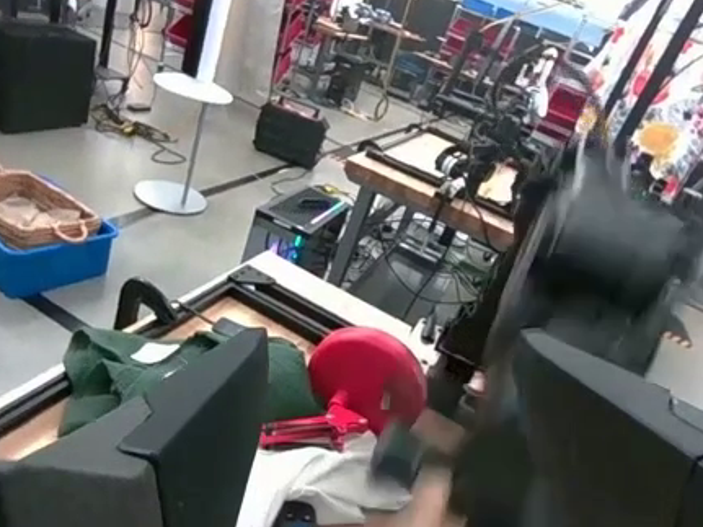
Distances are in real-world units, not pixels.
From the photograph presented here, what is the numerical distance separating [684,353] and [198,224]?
10.098 ft

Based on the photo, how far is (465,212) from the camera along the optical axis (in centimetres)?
169.7

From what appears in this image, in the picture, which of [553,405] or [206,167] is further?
[206,167]

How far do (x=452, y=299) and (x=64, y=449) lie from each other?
8.373ft

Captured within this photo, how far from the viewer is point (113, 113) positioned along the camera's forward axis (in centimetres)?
368.7

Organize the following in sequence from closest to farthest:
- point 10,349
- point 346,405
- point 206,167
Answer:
point 346,405 < point 10,349 < point 206,167

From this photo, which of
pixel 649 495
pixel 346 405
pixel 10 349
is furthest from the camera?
pixel 10 349

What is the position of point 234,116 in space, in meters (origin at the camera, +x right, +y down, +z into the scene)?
(-1.056, -1.319, 4.733)

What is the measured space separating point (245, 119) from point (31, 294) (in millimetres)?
3151

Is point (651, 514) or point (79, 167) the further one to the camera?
point (79, 167)

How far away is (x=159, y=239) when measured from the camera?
2598mm

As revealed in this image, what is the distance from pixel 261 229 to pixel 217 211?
3.760 feet

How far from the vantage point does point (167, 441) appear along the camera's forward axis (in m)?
0.062

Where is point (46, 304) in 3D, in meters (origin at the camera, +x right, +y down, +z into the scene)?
(-1.126, 0.150, 1.929)

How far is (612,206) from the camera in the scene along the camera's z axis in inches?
11.14

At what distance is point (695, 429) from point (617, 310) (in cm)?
23.2

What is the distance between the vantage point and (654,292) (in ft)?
0.887

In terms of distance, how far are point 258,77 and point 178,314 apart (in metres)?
4.401

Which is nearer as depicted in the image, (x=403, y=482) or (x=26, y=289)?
(x=403, y=482)

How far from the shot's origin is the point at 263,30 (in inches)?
178.80

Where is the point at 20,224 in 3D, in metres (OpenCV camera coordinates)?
(-1.246, -0.148, 1.963)

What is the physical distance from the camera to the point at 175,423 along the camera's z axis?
0.216ft

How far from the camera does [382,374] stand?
2.029ft
